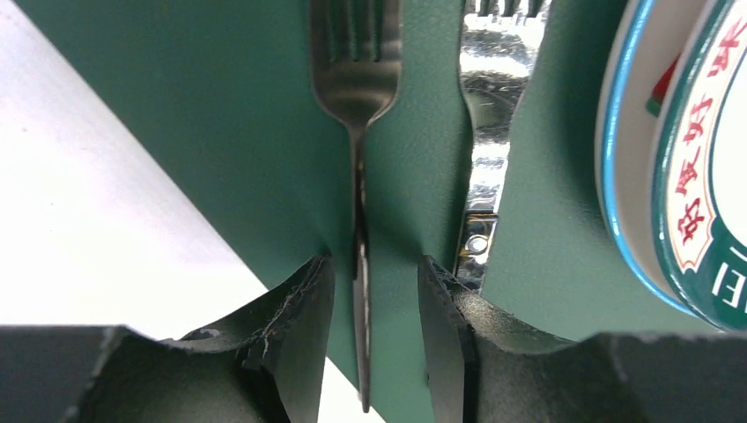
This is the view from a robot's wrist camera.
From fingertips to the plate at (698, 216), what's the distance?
Roughly 0.111 m
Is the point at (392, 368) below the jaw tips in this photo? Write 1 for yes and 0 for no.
1
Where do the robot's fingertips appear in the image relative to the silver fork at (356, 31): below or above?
Below
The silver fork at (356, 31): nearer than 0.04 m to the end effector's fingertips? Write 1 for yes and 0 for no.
0
